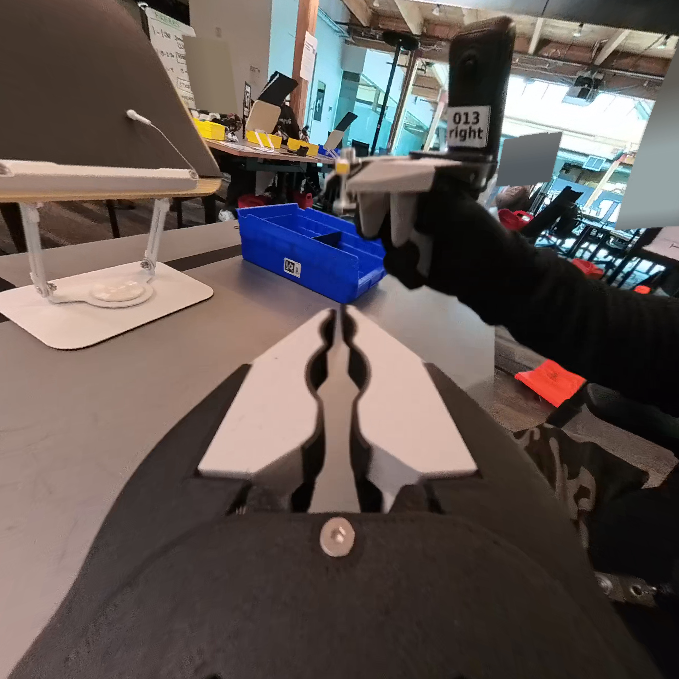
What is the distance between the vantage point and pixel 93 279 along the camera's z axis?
1.430 ft

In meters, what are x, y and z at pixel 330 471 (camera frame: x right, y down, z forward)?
(-0.009, 0.129, 0.278)

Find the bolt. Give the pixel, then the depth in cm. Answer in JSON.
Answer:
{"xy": [343, 195], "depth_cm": 18.9}

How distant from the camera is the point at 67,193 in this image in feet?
0.940

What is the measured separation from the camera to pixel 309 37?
11.757 feet

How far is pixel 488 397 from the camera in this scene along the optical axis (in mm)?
426

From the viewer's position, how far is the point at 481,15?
4332 millimetres

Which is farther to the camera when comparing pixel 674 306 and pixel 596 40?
pixel 596 40

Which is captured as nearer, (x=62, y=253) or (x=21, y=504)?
(x=21, y=504)

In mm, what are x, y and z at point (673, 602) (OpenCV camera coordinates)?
(217, 171, 185)

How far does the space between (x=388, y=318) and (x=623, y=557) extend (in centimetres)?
41.4

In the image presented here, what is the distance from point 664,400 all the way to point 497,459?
1.351 ft

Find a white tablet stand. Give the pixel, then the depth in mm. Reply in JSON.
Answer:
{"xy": [106, 301], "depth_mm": 395}

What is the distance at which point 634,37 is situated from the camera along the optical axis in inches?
161.60

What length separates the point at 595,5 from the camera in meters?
2.720

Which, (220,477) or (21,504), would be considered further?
(21,504)

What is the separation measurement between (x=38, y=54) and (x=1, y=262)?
0.298 m

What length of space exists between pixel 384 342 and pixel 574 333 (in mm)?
311

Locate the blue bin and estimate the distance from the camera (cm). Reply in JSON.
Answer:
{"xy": [312, 253], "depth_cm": 53.3}

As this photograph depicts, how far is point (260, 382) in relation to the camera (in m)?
0.087
